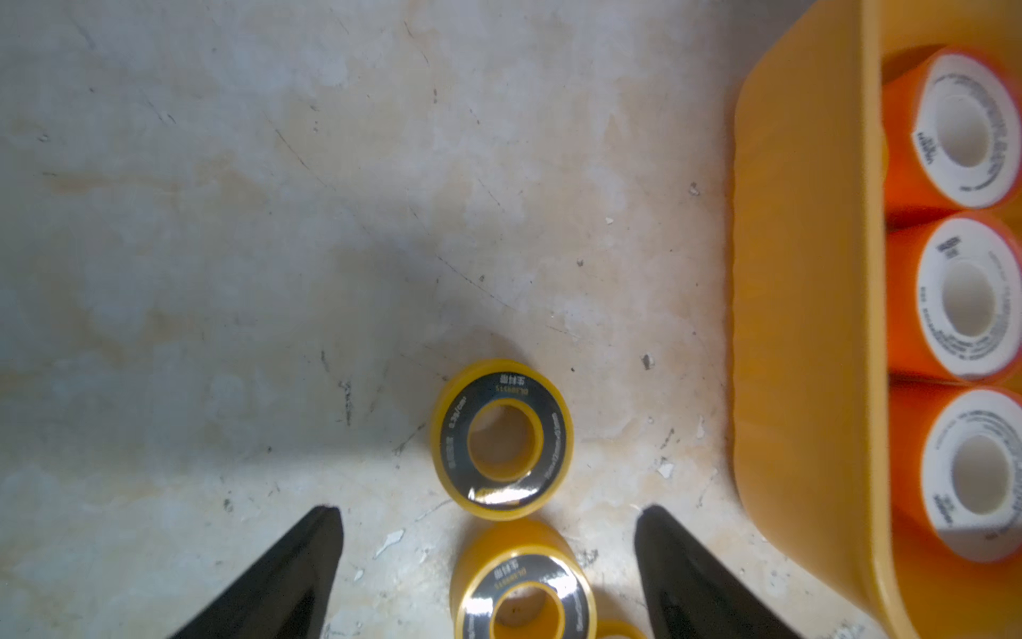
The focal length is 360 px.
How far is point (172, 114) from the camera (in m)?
0.140
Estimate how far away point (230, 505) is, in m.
0.135
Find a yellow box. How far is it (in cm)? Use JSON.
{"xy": [810, 353], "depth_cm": 12.0}
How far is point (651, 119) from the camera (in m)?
0.170
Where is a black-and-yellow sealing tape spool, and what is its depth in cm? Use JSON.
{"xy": [498, 491], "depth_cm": 13.2}
